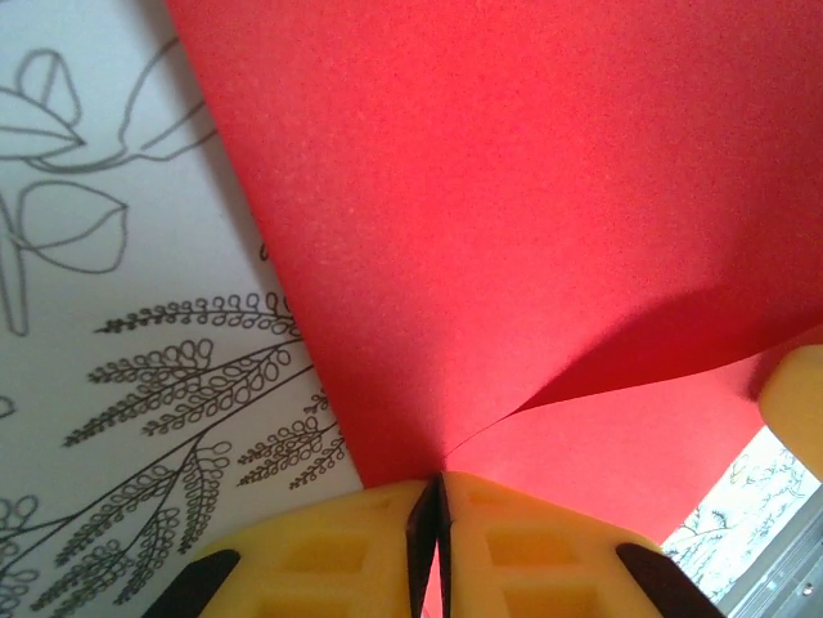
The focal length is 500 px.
Q1. How far is the bright red creased paper sheet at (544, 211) from my fingertips? [cm]
A1. 5.5 centimeters

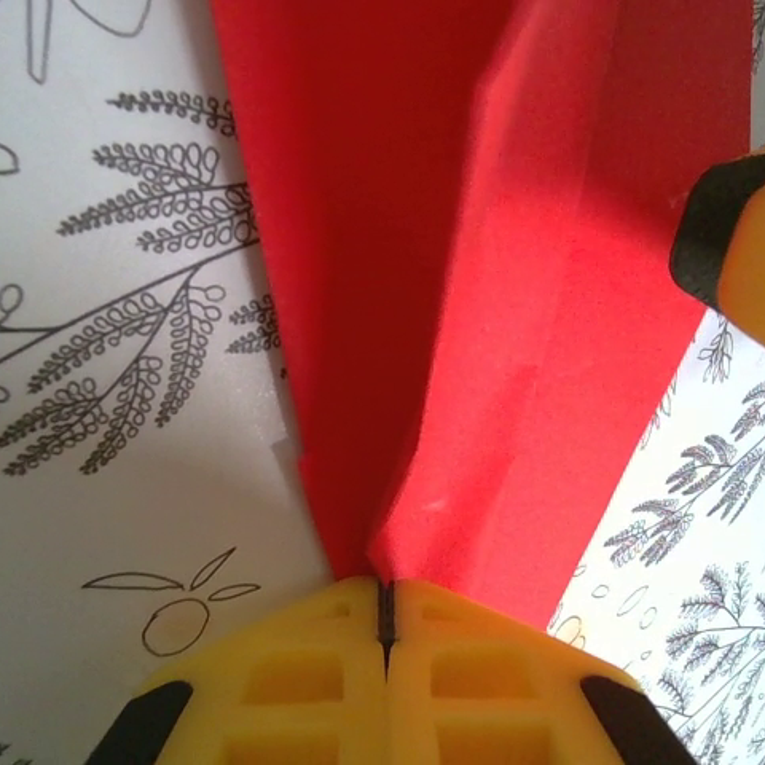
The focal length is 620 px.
Q2. How far is the bright red creased paper sheet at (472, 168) from my fingertips? [cm]
A2. 6.5 centimeters

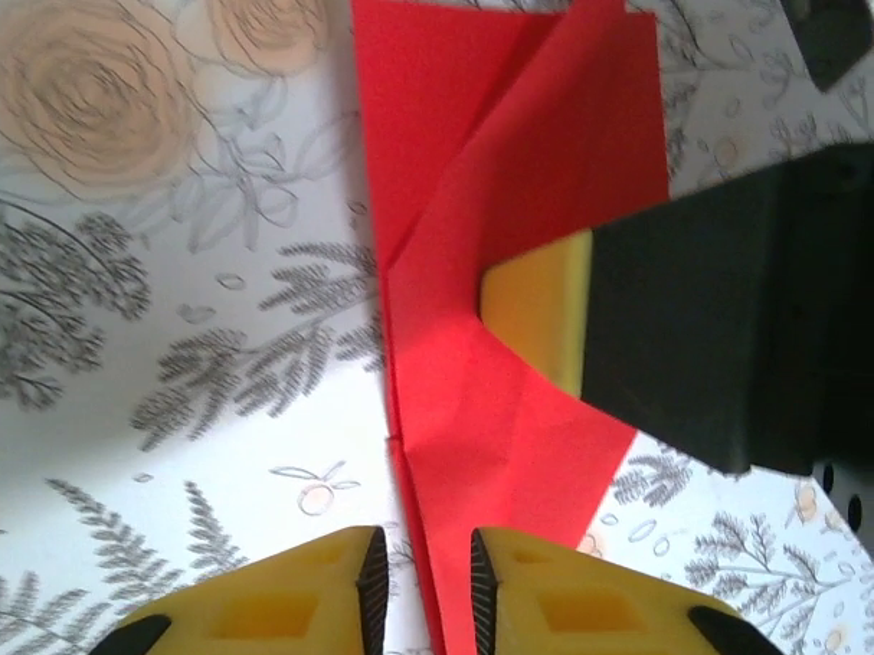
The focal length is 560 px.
Q3. How far is the bright red creased paper sheet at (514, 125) from my fingertips? [cm]
A3. 10.9 centimeters

